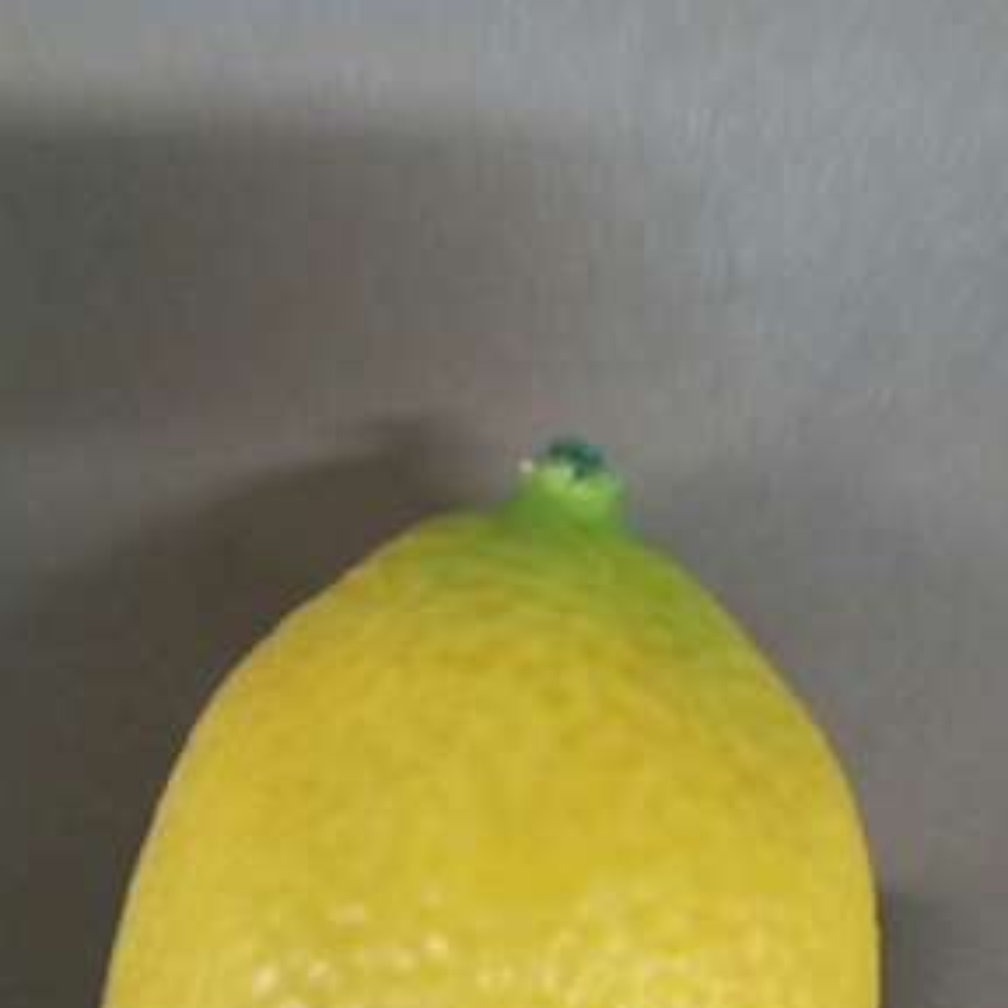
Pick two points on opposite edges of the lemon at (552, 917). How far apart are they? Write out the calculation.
Real size ≈ 5.7 cm
Endpoints: (124, 917), (873, 917)
Size in pixels = 873 - 124 = 749 px
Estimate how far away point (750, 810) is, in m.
0.097
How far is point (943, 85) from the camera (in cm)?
14.4
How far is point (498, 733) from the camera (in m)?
0.092
